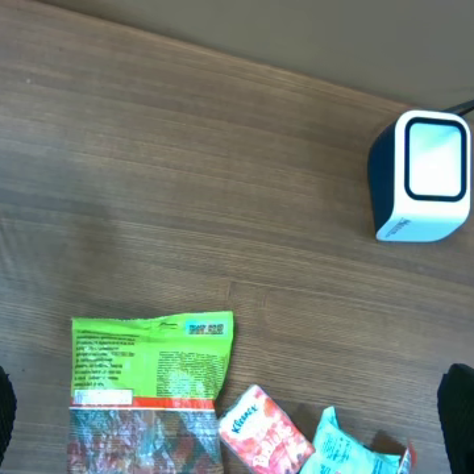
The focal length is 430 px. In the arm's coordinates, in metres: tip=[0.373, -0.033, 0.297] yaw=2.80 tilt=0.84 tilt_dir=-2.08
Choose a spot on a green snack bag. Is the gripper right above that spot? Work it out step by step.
Green snack bag: at (150, 362)
Going straight down, the gripper lands at: (163, 399)
Offset right in the image ~ -0.013 m
Offset up in the image ~ 0.029 m
Image right, in the arm's axes = (cos(yaw), sin(yaw)) = (cos(2.80), sin(2.80)) = (-0.942, 0.335)
Image up, in the arm's axes = (-sin(yaw), cos(yaw)) = (-0.335, -0.942)
Move = offset right * image right + offset up * image up = -0.013 * (-0.942, 0.335) + 0.029 * (-0.335, -0.942) = (0.003, -0.032) m
Goal = tip + move = (0.373, -0.033) + (0.003, -0.032) = (0.376, -0.065) m
Distance to move = sqrt(0.003**2 + (-0.032)**2) = 0.032 m
Lined up (within 0.02 m)? 0.032 >= 0.02, so no
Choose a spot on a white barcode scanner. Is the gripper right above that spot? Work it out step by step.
White barcode scanner: at (419, 156)
Going straight down, the gripper lands at: (163, 399)
Offset right in the image ~ 0.239 m
Offset up in the image ~ 0.230 m
Image right, in the arm's axes = (cos(yaw), sin(yaw)) = (cos(2.80), sin(2.80)) = (-0.942, 0.335)
Image up, in the arm's axes = (-sin(yaw), cos(yaw)) = (-0.335, -0.942)
Move = offset right * image right + offset up * image up = 0.239 * (-0.942, 0.335) + 0.230 * (-0.335, -0.942) = (-0.302, -0.137) m
Goal = tip + move = (0.373, -0.033) + (-0.302, -0.137) = (0.071, -0.170) m
Distance to move = sqrt((-0.302)**2 + (-0.137)**2) = 0.332 m
Lined up (within 0.02 m)? 0.332 >= 0.02, so no
